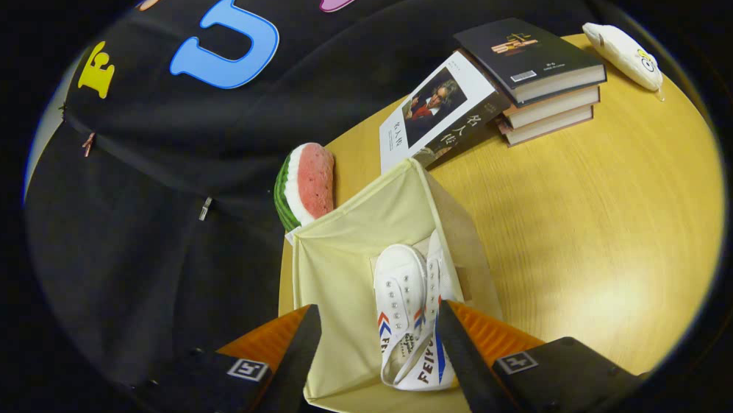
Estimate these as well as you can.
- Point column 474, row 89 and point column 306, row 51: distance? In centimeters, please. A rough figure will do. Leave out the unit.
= 48
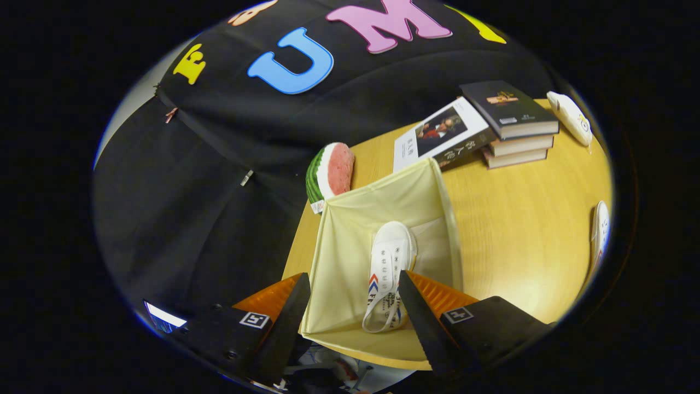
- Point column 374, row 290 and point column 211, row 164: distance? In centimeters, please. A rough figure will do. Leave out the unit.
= 104
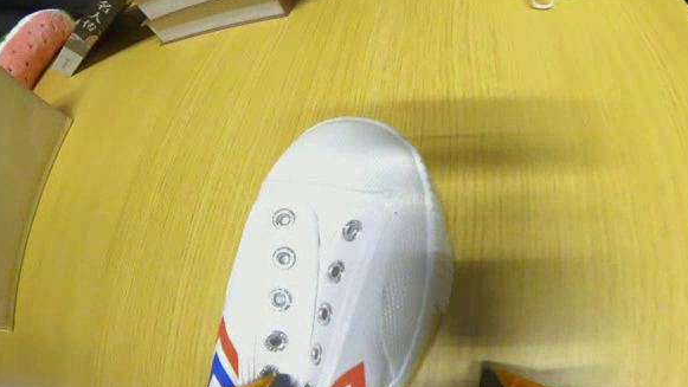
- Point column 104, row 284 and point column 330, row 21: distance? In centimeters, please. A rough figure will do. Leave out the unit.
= 30
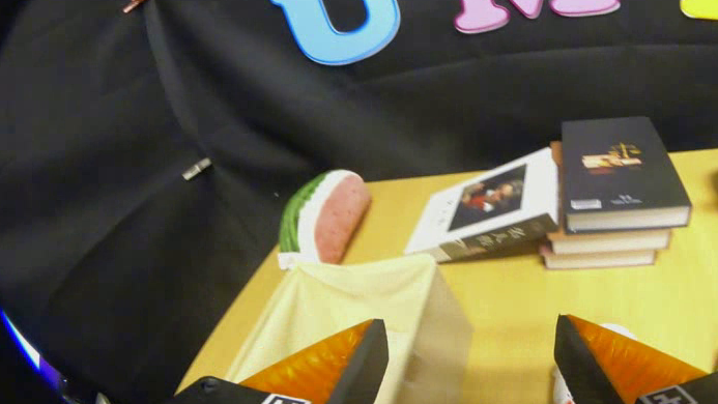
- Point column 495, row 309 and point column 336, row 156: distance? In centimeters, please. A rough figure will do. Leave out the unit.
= 68
